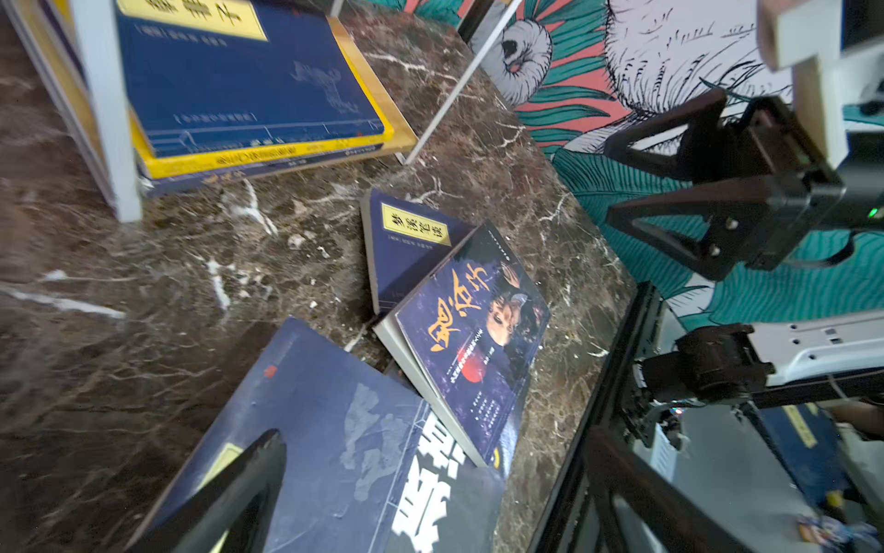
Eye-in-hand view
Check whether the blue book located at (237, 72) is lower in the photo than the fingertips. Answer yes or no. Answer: no
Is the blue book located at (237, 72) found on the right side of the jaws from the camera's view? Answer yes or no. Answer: no
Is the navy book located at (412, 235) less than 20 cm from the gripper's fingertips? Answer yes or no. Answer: no
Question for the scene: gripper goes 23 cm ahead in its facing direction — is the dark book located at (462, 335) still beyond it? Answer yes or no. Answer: no
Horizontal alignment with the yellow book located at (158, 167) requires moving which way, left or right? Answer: left
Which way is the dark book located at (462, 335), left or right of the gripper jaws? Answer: right
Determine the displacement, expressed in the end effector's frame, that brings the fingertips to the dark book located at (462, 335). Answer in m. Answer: 0.031 m right / 0.097 m down / 0.173 m forward
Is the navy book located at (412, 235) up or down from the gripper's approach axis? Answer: down
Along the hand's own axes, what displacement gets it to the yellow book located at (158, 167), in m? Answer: 0.166 m left / 0.053 m up / 0.136 m forward
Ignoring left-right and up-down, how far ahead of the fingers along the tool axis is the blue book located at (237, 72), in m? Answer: 0.208 m
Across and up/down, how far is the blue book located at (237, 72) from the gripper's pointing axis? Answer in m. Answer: 0.142 m left / 0.105 m up
